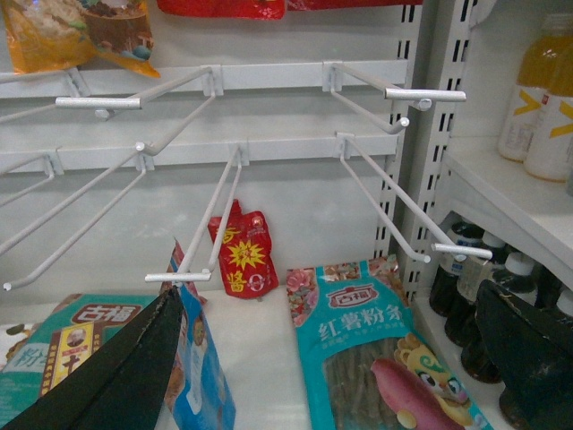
The range from the camera to the spot at pixel (175,40) is 0.429 m.
Along the camera's viewing axis, the spot at pixel (154,345) is 0.082 m out.
The real-world distance between the spot at pixel (543,56) and the spot at pixel (54,147) is approximately 0.636 m.
Measured from the camera, the spot at pixel (543,56) is 0.435 m away.
The vector from the spot at pixel (430,364) to the spot at pixel (154,345) has a length of 0.454 m.
The depth of the spot at pixel (54,147) is 0.480 m.
The estimated distance from the spot at pixel (439,399) to the spot at pixel (473,181) is 0.277 m.
